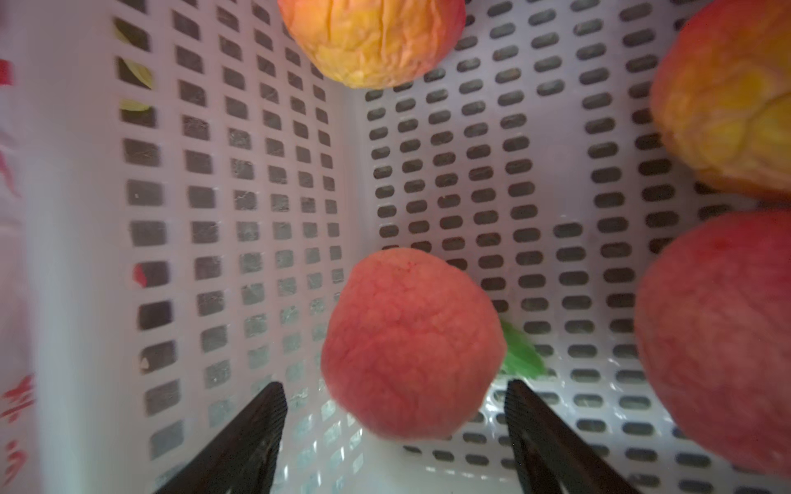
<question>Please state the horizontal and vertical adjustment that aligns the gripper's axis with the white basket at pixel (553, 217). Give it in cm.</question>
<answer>It's 6.9 cm right and 4.3 cm up in the gripper's frame.</answer>
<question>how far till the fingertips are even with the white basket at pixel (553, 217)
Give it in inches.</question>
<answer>1.9 in from the fingertips.</answer>
